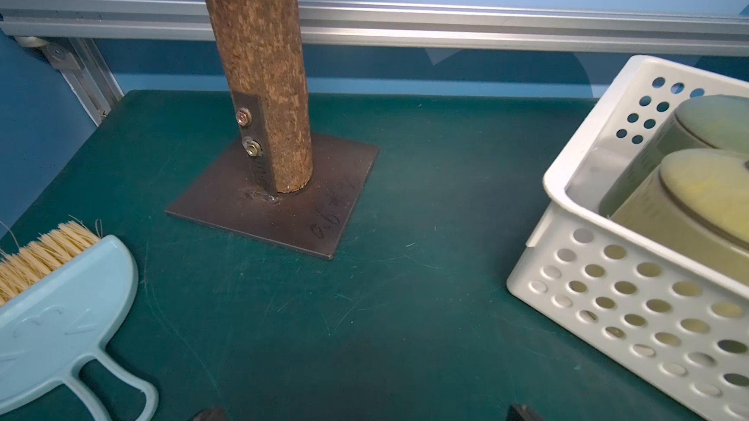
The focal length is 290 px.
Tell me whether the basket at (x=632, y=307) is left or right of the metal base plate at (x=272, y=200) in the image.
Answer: right
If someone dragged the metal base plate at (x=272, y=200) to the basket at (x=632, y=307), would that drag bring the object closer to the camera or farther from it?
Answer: closer
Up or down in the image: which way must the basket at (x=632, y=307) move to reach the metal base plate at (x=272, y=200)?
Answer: up
